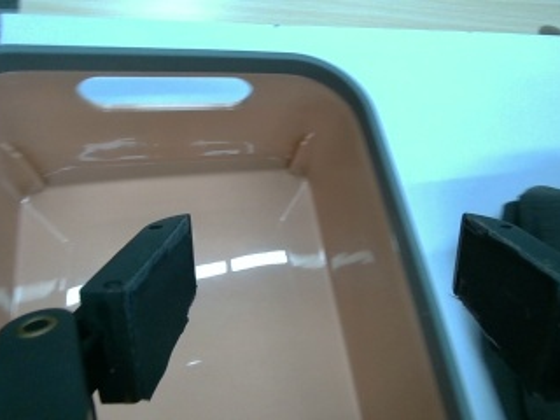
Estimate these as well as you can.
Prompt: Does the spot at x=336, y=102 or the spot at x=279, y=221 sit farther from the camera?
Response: The spot at x=279, y=221.

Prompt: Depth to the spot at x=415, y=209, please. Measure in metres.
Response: 0.277 meters.

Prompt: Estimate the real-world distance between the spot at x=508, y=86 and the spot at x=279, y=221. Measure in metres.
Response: 0.275 meters.

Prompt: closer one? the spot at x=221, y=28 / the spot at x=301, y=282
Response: The spot at x=301, y=282.

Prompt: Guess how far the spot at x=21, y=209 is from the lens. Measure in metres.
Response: 0.224 meters.

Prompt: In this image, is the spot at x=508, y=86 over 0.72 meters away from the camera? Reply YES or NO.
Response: NO.

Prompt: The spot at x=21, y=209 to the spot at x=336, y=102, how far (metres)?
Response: 0.191 meters.

